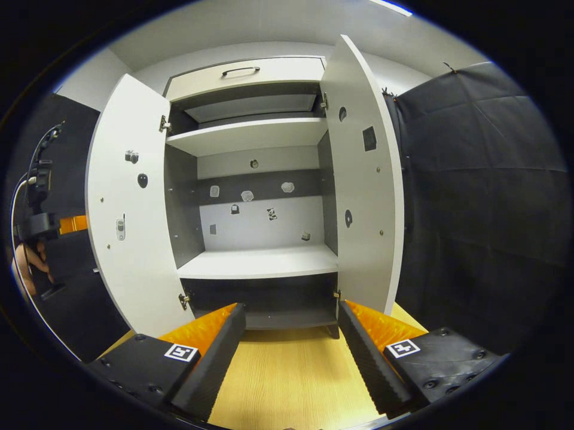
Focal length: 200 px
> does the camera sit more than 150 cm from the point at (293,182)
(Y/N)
N
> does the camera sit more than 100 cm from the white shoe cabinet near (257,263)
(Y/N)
N
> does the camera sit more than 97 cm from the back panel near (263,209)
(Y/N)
N
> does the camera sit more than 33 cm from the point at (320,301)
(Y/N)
Y
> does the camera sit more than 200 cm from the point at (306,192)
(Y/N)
N
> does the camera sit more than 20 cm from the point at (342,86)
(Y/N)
Y
